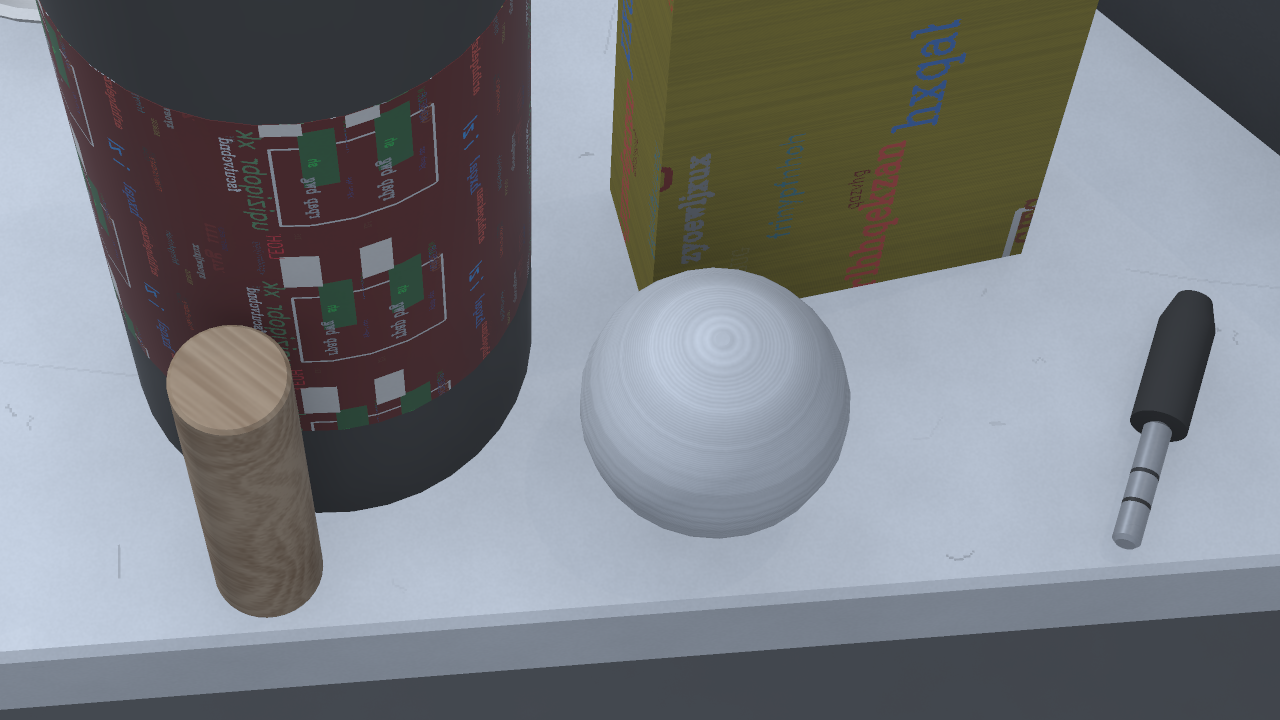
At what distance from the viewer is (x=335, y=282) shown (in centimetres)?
51.7

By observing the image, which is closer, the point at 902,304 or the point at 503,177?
the point at 503,177

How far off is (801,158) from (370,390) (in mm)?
101

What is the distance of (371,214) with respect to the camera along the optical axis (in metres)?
0.500

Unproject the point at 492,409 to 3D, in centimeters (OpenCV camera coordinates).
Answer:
(-3.2, 1.1, 60.3)

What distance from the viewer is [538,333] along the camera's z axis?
24.69 inches

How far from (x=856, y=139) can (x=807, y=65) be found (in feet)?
0.112

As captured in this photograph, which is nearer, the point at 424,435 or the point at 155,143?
the point at 155,143

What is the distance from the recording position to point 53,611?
59.2 cm

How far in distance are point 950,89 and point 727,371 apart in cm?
7.3

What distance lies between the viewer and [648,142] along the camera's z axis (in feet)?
1.892

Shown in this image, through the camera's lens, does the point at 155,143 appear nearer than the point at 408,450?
Yes

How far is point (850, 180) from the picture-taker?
591 mm

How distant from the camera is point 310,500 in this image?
565 mm

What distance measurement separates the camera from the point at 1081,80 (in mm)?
664

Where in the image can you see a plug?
(1165,403)

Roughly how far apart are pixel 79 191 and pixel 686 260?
0.144 m

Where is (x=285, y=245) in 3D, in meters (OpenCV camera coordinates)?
(-0.064, -0.021, 0.503)
